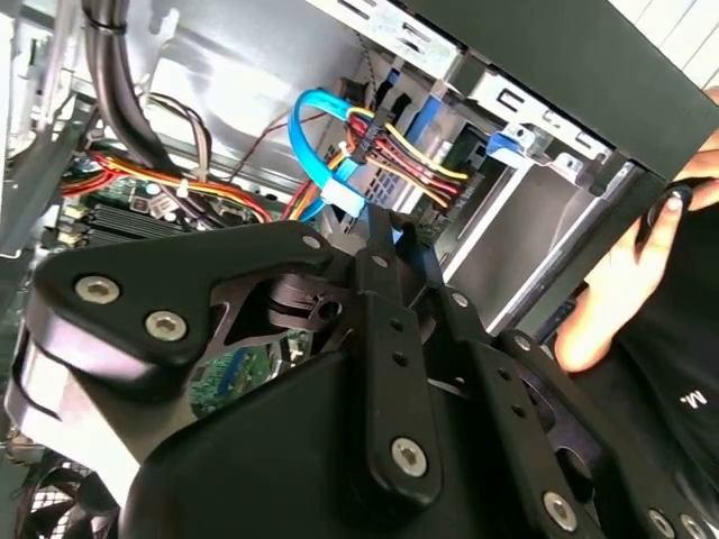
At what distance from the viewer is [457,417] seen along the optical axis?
0.086m

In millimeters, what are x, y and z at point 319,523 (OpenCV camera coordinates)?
(-5, 33, 57)

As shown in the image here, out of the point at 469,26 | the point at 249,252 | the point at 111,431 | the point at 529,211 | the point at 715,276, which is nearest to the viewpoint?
the point at 111,431

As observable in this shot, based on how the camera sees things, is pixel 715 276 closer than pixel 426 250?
No

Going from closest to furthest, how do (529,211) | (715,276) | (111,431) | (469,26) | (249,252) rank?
(111,431), (249,252), (469,26), (529,211), (715,276)

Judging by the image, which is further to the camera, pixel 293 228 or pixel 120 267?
pixel 293 228

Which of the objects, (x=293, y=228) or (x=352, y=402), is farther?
(x=293, y=228)

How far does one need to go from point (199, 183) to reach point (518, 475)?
200mm

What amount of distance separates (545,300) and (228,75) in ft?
0.785

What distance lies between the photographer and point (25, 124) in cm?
12.9

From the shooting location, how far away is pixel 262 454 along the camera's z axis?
6.2cm

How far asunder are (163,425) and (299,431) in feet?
0.068

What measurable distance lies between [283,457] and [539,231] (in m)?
0.233

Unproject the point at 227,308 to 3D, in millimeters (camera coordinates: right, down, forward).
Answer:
(-27, 8, 92)

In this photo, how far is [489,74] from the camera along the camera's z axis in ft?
0.518

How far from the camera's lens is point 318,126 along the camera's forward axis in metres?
0.317

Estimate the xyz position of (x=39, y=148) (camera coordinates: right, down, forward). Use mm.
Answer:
(-133, -49, 183)

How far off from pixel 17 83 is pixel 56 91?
64 millimetres

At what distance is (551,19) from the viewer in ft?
0.483

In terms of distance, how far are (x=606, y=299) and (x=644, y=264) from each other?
0.237 ft

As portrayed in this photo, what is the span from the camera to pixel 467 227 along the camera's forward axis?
0.224m

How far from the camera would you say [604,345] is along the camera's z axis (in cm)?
58.4

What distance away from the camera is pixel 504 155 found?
188 millimetres
